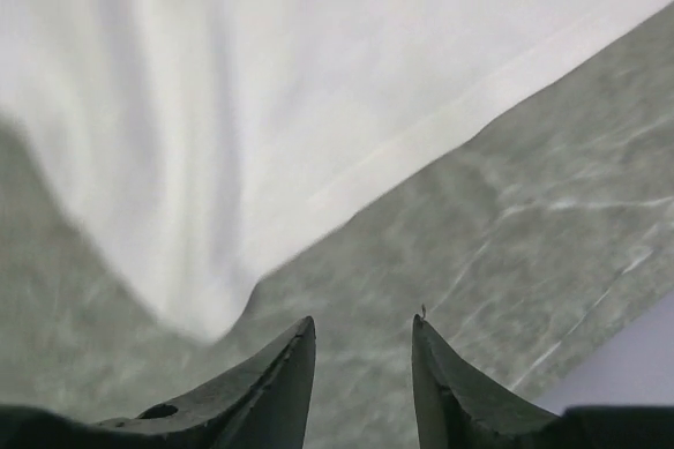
remaining stroke from the jaw tips to the white cloth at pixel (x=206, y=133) (centimeters): 12.7
the white cloth left/right from fingers (centimeters; positive means right): -8.7
